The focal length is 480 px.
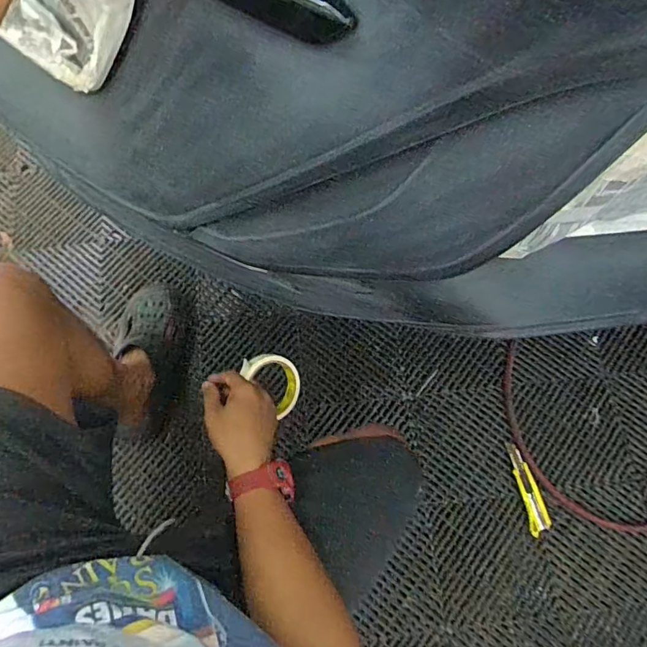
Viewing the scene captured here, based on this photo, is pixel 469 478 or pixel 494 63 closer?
pixel 494 63

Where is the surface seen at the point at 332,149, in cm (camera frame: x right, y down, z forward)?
(0.5, -10.7, 29.9)

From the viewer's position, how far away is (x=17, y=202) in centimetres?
108.1

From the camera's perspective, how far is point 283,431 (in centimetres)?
92.9

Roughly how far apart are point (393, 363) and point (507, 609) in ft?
1.52

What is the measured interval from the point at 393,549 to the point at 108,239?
0.85m

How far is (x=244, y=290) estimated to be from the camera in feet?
3.38

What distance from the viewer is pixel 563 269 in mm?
634

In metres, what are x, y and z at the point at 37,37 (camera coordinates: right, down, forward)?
(-0.220, -0.221, 0.374)

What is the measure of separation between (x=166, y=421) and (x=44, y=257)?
1.524 ft

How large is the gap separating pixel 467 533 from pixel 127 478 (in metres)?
0.63

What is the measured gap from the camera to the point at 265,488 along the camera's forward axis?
0.56m

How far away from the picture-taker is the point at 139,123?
39.8 centimetres

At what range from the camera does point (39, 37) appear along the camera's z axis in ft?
1.23

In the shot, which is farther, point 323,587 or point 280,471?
point 280,471

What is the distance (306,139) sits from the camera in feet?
0.99

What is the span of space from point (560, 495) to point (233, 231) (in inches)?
31.28

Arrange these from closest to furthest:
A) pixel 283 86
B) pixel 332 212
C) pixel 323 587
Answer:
pixel 283 86, pixel 332 212, pixel 323 587

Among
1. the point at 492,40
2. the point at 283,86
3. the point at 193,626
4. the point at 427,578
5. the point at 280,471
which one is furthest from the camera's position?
the point at 427,578

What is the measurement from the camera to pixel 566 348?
0.98m

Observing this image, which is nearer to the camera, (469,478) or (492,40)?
(492,40)

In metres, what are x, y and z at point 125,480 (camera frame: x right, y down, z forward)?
(-0.365, 0.289, 0.895)

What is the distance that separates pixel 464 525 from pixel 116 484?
0.64 m
